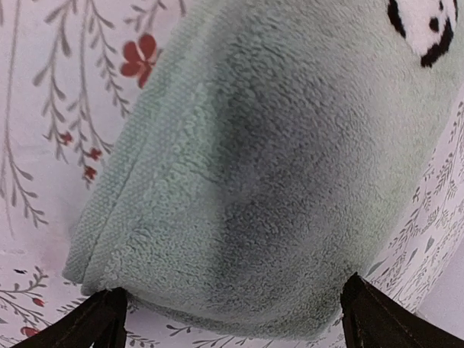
Which sideways direction is toward the black-and-white panda motif for the gripper, left or right?
1: right
2: left
-> 1
To line up with the green towel at pixel <278, 140>, should the gripper slide right or left?
1: left
2: right
-> 2
Which is it in the photo: is the green towel at pixel <278, 140> up or down from the black-and-white panda motif?
1: up
2: down
-> 2
